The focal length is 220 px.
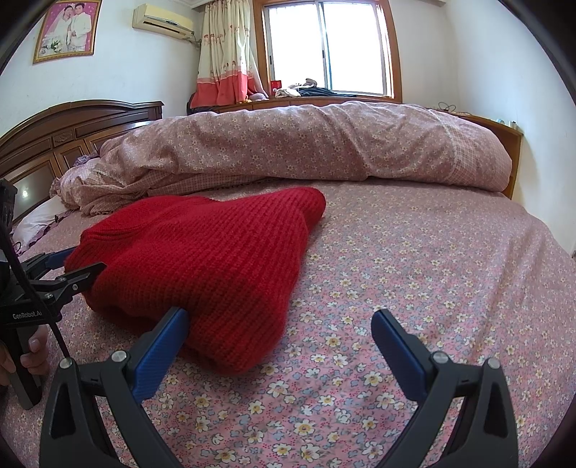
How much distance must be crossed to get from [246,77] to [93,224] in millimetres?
2179

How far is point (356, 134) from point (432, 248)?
0.268 metres

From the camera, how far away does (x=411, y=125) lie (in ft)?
1.209

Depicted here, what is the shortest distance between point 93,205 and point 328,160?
654 mm

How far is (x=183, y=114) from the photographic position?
1.877 metres

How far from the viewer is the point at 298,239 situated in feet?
0.575

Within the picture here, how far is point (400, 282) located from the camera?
0.597 ft

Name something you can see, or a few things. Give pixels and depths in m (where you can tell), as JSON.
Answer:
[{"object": "window", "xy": [328, 47]}, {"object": "rolled quilt", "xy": [306, 144], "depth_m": 0.378}]

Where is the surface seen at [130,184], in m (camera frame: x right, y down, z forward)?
(-0.360, -0.151, 0.432)

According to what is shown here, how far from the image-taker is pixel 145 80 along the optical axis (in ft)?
4.091

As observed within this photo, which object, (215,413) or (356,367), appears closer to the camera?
(215,413)

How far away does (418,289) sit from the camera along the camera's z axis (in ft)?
0.557

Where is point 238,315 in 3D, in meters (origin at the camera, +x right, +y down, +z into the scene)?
(-0.021, 0.035, 0.108)

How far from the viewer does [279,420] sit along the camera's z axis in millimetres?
98

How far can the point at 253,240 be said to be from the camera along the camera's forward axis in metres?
0.137

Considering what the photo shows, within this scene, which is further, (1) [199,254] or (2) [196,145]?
(2) [196,145]

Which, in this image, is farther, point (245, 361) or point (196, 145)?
point (196, 145)

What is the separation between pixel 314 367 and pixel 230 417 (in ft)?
0.205
